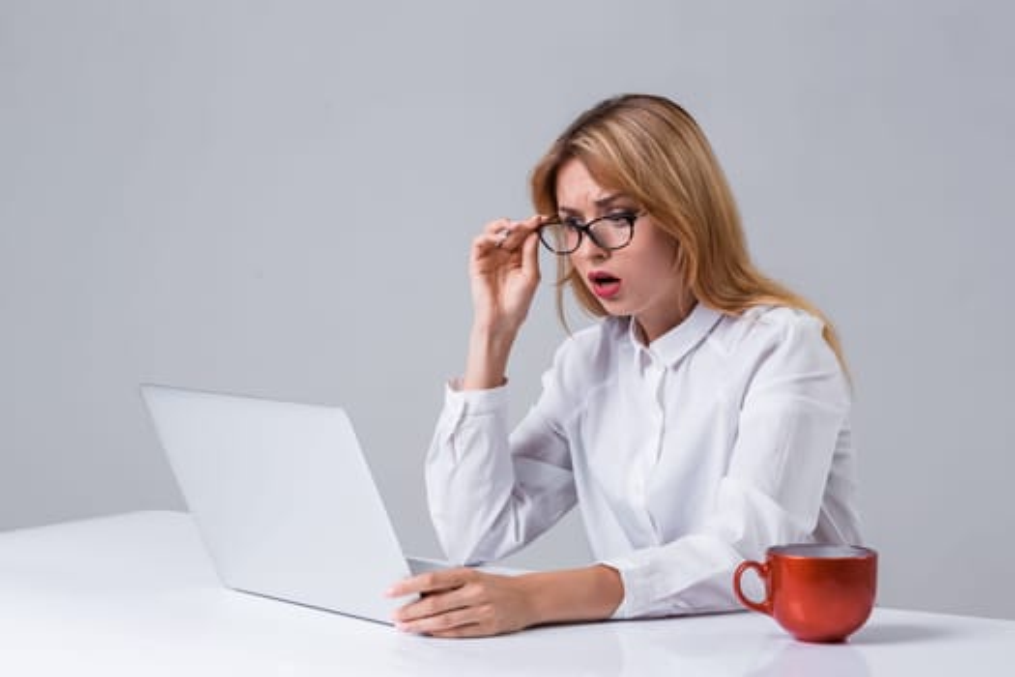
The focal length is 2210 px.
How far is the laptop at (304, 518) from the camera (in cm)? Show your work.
Endpoints: (141, 387), (391, 621)
Actual size ≈ 33.0 cm
Size in pixels = √((391 − 141)² + (621 − 387)²) = 342 px
Distance = focal length × actual size ÷ size in pixels = 2210 × 33.0 ÷ 342 = 213.2 cm
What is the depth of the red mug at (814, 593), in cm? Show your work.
Endpoints: (732, 588), (877, 588)
Actual size ≈ 13.0 cm
Size in pixels = 877 − 732 = 145 px
Distance = focal length × actual size ÷ size in pixels = 2210 × 13.0 ÷ 145 = 198.1 cm
